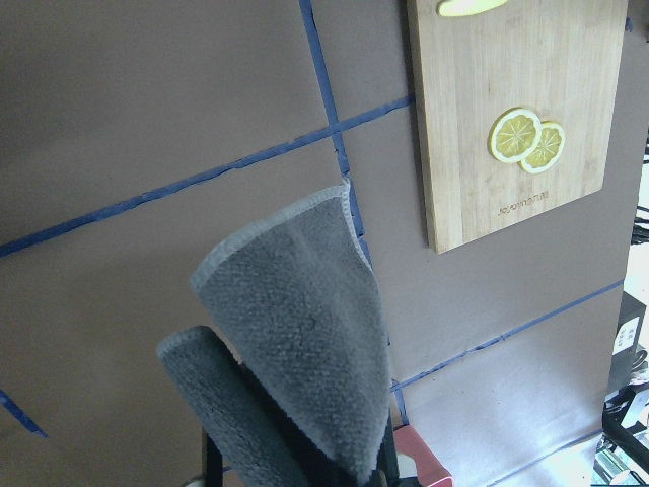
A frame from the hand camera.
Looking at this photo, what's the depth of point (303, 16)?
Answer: 39 centimeters
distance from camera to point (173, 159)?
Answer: 41 centimeters
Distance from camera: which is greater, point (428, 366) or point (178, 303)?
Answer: point (428, 366)
